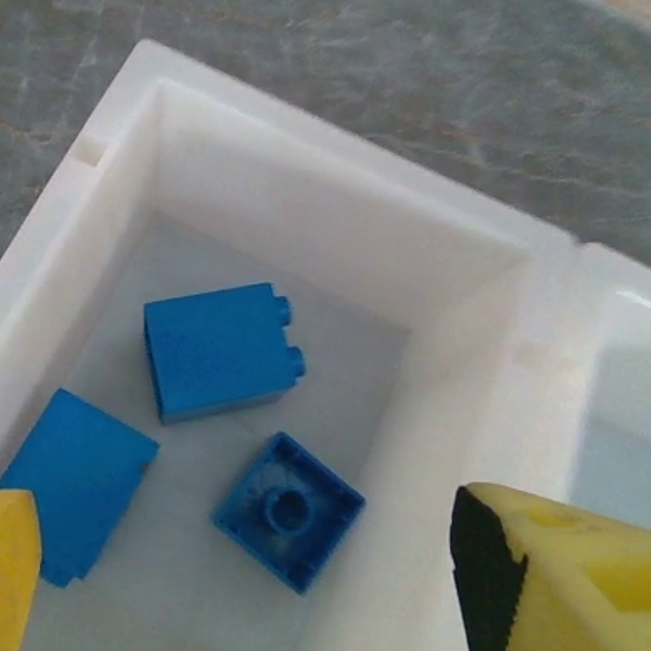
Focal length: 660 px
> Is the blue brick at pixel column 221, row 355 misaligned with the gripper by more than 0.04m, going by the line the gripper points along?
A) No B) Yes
A
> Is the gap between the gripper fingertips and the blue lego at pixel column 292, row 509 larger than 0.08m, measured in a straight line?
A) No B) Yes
B
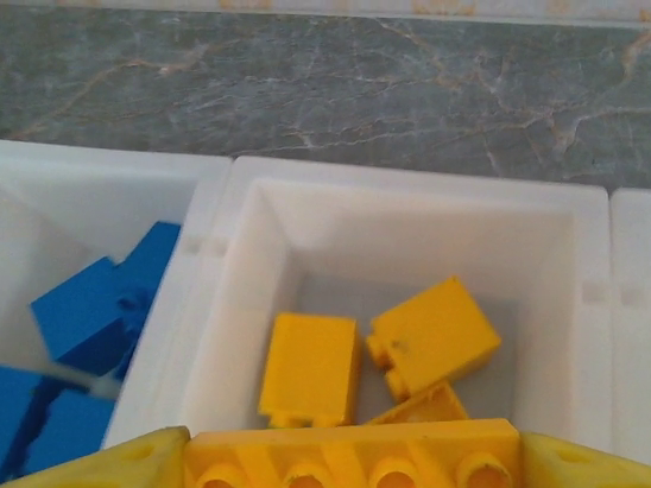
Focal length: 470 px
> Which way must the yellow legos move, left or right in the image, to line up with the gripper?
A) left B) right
A
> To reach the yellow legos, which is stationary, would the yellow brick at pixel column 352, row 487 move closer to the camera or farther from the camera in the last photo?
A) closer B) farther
B
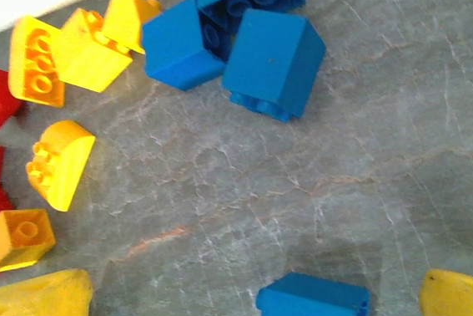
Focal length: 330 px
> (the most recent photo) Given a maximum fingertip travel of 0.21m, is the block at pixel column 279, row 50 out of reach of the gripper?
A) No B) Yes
A
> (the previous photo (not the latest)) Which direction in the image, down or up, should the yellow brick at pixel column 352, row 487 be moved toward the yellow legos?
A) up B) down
A
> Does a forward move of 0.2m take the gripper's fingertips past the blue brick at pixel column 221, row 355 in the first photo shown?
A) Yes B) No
A
